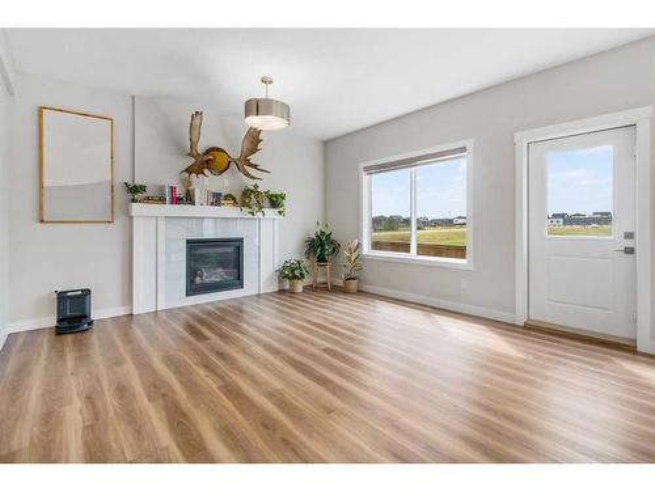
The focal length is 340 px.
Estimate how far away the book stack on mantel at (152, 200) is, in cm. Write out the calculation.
Endpoints: (138, 199), (166, 200)
Physical size ≈ 36.1 cm
Size in the image = √((166 − 138)² + (200 − 199)²) = 28 px
Distance = focal length × physical size / size in the image = 340 × 36.1 / 28 = 438.4 cm
